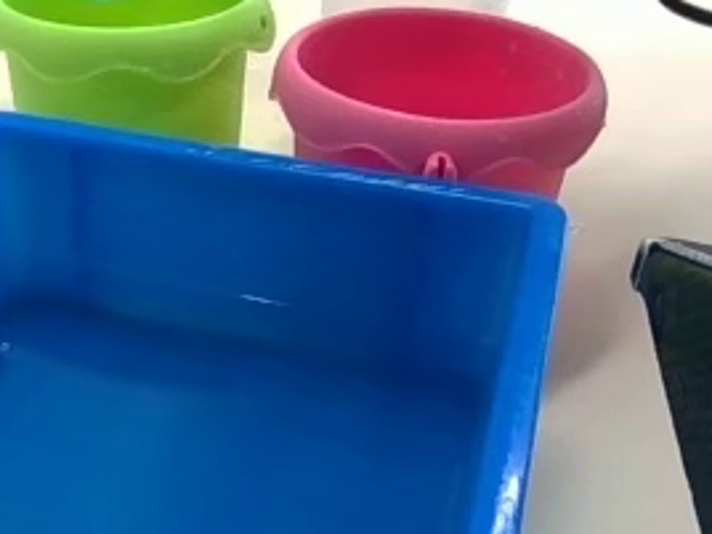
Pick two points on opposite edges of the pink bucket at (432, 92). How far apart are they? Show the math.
Actual size ≈ 10.5 cm
Opposite edges: (278, 68), (601, 119)
Size in the image = √((601 - 278)² + (119 - 68)²) = 327 px
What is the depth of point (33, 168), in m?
0.337
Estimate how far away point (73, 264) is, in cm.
35.3
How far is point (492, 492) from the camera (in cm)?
21.1
